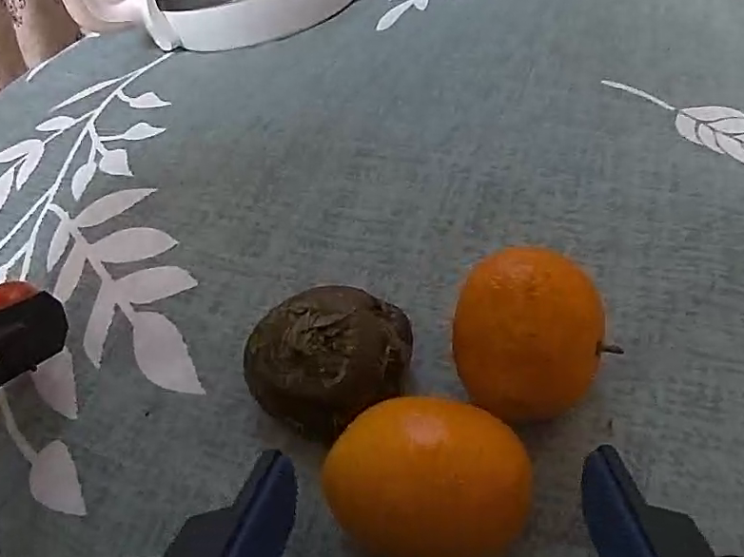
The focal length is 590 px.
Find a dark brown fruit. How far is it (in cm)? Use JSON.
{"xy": [324, 355], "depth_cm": 13.2}
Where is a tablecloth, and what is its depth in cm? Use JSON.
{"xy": [539, 156], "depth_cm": 20.4}
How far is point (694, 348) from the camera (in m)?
0.148
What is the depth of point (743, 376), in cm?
14.0
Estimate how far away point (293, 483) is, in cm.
11.2
